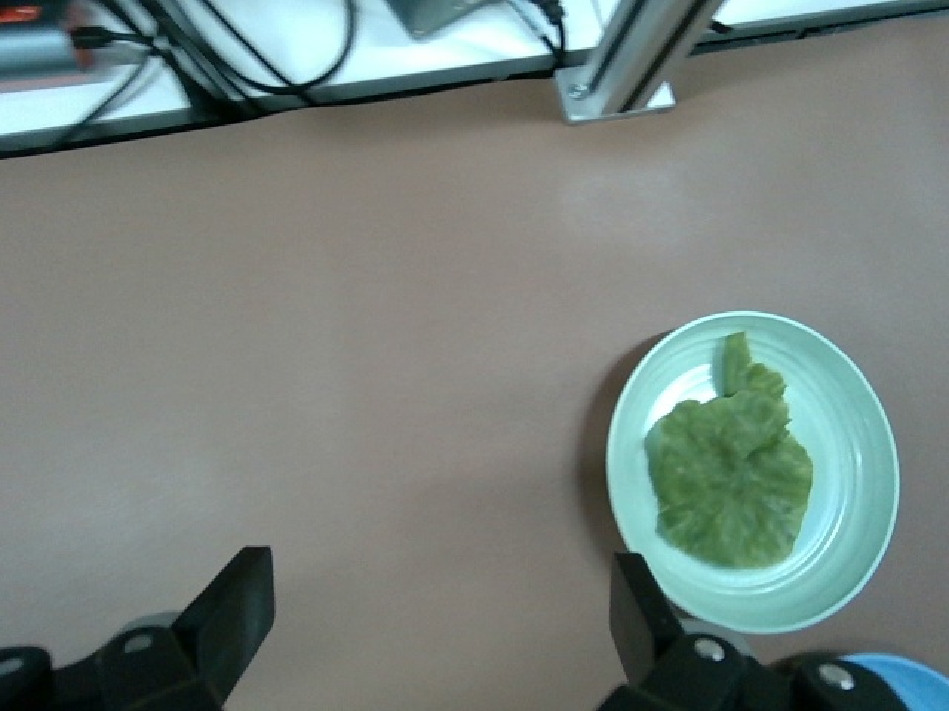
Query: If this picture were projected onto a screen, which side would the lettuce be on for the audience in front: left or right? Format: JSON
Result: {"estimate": "right"}
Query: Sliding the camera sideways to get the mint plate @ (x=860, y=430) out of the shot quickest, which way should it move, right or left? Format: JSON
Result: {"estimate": "left"}
